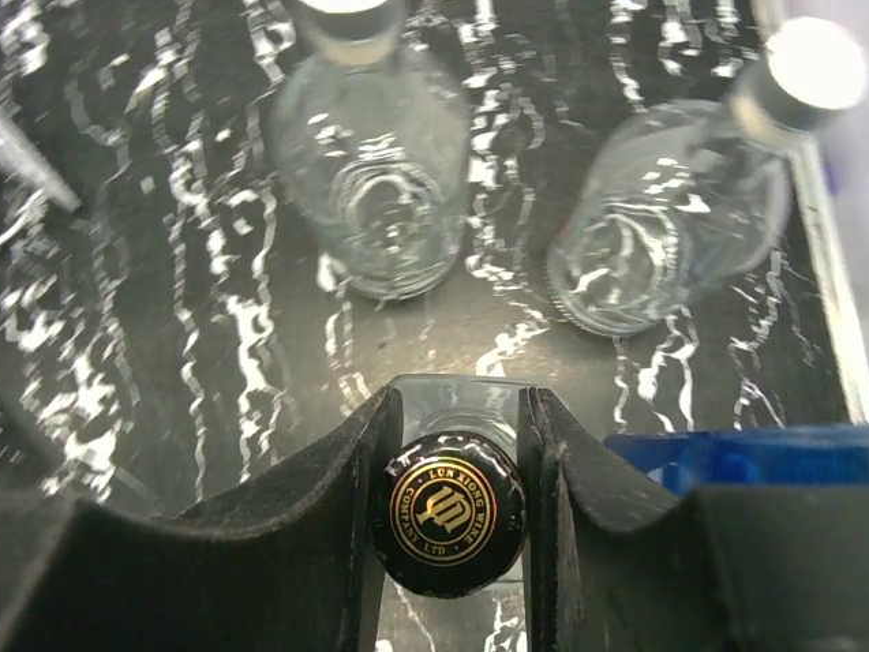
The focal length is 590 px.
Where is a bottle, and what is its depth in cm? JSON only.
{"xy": [674, 225], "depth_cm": 26.6}
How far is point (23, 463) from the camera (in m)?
0.352
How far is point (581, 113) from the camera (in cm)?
43.0
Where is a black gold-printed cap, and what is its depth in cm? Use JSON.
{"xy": [450, 491], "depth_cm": 10.7}
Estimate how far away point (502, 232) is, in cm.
40.7
